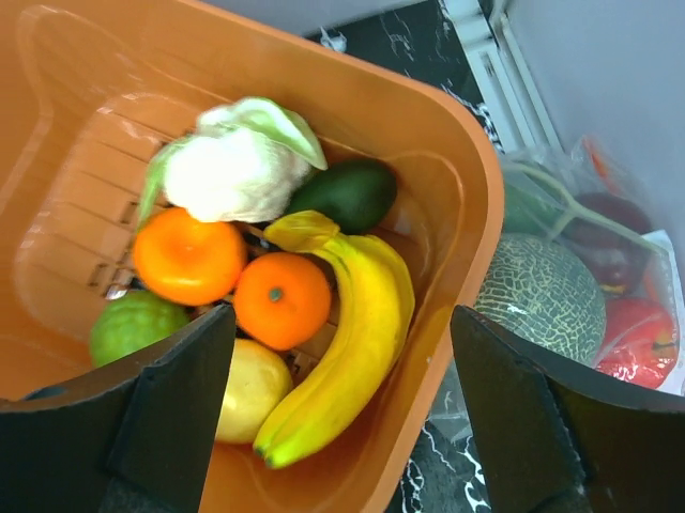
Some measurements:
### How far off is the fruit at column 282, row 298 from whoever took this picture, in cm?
Its depth is about 30.4 cm.

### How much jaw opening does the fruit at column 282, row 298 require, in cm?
I'd put it at 7.3 cm.

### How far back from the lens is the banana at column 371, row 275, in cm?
Approximately 29.3 cm.

